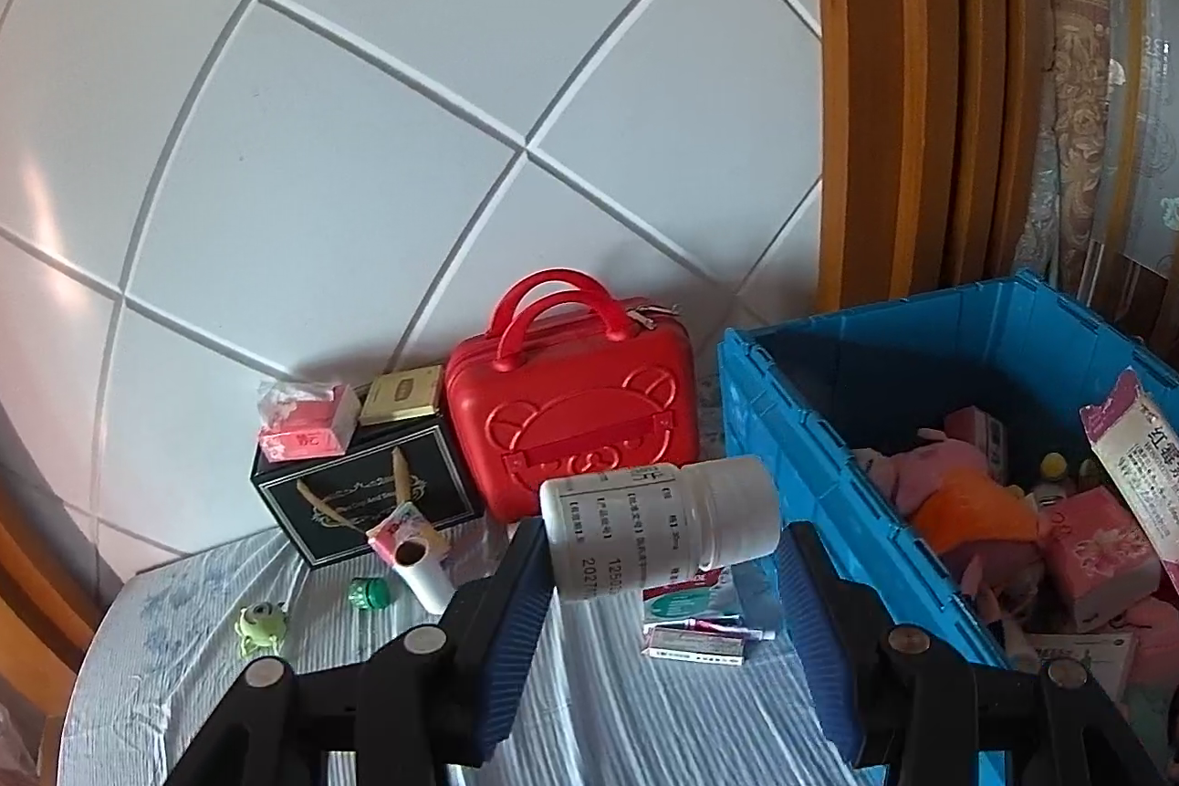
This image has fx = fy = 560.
If a vertical crop line were drawn between the white pill bottle at 659,526 and the green toy, which side, right or left, should you keep to retain the white pill bottle at 659,526?
Right.
Counting sideways only, which of the green toy or the white pill bottle at 659,526 sits farther from the right side of the frame?
The green toy.
